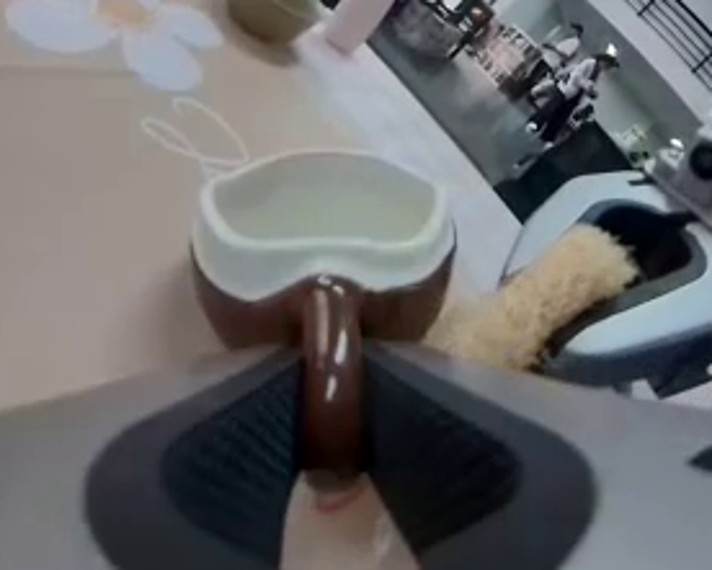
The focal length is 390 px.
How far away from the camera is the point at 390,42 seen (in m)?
2.678

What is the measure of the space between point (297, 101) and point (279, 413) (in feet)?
0.895

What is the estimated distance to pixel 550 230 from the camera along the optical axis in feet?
0.498

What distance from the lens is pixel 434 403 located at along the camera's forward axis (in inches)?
3.45

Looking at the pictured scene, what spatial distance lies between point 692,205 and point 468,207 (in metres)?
0.278

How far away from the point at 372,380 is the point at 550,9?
5883mm

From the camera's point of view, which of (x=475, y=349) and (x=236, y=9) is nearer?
(x=475, y=349)

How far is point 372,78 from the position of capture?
44.6cm

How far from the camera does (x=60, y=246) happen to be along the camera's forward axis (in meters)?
0.134

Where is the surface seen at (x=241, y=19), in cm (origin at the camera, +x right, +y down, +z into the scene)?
(-10.7, -23.9, 29.0)

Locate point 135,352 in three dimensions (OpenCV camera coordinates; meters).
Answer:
(-0.082, 0.030, 0.142)

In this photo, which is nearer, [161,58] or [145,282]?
[145,282]

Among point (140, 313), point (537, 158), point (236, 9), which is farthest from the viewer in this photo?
point (537, 158)

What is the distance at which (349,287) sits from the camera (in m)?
0.119

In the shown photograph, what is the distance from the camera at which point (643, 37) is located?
3.736m

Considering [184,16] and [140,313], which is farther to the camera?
[184,16]

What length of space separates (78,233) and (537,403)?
168mm

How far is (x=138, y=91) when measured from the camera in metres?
0.189

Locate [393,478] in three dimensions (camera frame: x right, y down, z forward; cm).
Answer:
(1.0, 5.3, 10.8)

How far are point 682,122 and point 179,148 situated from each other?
596.8cm

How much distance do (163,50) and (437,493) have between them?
0.941 feet

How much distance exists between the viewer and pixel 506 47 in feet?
11.104

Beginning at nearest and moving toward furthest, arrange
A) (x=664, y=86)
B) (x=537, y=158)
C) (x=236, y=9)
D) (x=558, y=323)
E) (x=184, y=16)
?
1. (x=558, y=323)
2. (x=184, y=16)
3. (x=236, y=9)
4. (x=537, y=158)
5. (x=664, y=86)
